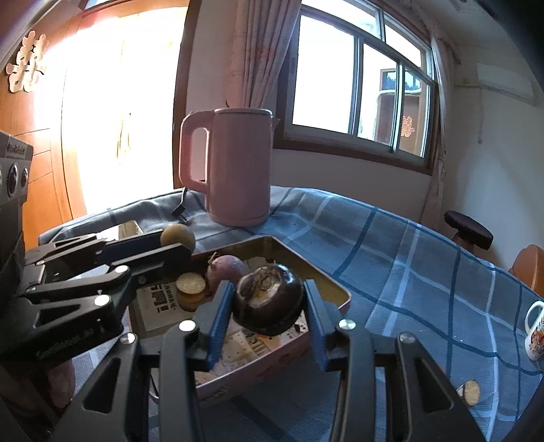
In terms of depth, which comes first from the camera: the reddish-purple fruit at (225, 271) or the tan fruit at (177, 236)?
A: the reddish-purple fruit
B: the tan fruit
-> B
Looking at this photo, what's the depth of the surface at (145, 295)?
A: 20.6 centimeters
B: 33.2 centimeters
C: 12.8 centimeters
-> A
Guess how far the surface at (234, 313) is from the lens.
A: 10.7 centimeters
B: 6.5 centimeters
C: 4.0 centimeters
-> A
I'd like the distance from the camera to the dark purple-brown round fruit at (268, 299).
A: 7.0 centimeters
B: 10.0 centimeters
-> B
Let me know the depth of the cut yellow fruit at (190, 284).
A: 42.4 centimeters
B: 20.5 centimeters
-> B
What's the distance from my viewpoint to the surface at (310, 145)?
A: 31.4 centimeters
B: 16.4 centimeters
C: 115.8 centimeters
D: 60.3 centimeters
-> C
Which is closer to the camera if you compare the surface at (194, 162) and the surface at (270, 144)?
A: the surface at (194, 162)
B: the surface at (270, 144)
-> B
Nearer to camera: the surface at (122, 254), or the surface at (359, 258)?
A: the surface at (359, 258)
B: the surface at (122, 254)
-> B
